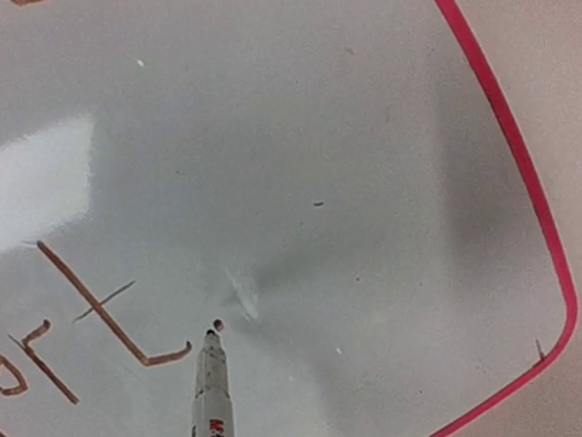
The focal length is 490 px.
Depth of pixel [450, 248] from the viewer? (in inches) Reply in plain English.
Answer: Relative to the camera, pixel [450, 248] sits at a depth of 6.3 in.
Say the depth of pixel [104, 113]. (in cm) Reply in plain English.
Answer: The estimated depth of pixel [104, 113] from the camera is 12.7 cm.
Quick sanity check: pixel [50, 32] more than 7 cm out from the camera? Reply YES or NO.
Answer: YES
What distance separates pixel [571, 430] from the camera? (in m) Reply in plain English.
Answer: From the viewpoint of this photo, pixel [571, 430] is 0.190 m away.
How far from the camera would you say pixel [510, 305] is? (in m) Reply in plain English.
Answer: In camera coordinates, pixel [510, 305] has a depth of 0.175 m.
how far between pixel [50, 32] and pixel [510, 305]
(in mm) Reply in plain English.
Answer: From pixel [50, 32] to pixel [510, 305] it is 180 mm.
